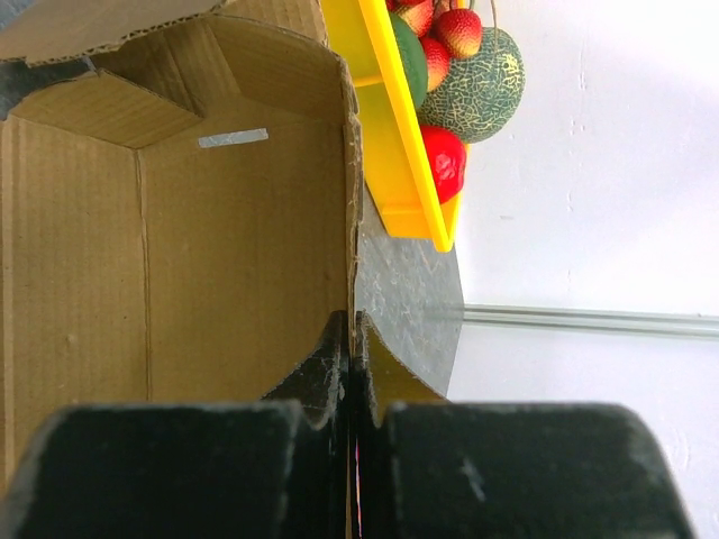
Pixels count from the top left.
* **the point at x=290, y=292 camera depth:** 160 millimeters
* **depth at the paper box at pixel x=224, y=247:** 167 millimeters
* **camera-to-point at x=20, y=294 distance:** 138 millimeters
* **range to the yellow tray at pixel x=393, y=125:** 313 millimeters
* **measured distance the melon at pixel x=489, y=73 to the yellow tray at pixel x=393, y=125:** 146 millimeters
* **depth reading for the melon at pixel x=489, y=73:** 396 millimeters
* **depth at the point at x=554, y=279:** 751 millimeters
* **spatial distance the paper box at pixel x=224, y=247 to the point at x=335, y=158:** 55 millimeters
